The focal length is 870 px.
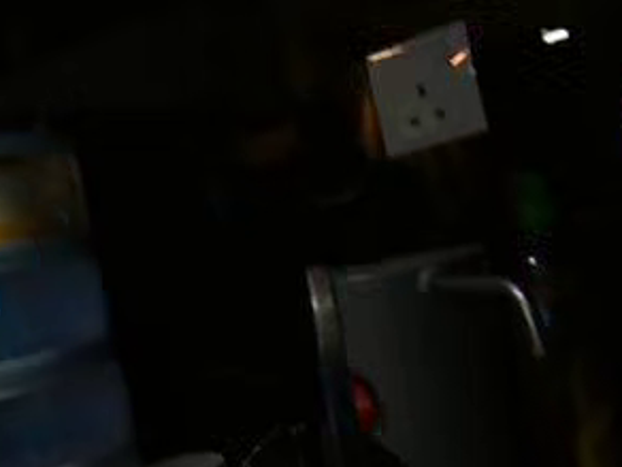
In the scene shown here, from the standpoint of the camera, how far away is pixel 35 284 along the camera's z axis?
0.707m

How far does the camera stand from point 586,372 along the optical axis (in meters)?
0.562

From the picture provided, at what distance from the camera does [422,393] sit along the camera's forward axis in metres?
0.535

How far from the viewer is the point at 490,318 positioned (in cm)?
55.3

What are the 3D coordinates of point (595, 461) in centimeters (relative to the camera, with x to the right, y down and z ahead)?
(18.2, 14.7, 56.0)

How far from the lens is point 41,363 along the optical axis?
69.9 centimetres

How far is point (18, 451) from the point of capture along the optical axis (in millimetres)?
681

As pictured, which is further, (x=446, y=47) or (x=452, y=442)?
(x=446, y=47)

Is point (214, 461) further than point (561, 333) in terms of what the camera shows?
Yes

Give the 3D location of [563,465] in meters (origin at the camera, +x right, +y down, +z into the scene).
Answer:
(0.164, 0.151, 0.565)

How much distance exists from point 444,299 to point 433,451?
0.314 feet

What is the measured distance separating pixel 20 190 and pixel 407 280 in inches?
14.04

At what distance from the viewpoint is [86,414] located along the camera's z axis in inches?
28.67

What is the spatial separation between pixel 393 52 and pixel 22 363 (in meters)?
0.383

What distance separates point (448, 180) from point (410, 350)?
0.594ft

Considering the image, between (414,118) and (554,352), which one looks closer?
(554,352)

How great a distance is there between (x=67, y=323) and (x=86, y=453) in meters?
0.113

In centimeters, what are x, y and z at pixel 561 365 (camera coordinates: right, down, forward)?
(15.9, 8.4, 56.0)

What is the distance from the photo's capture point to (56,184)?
74.5cm

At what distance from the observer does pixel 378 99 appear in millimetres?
684

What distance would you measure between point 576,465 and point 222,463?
31.7cm
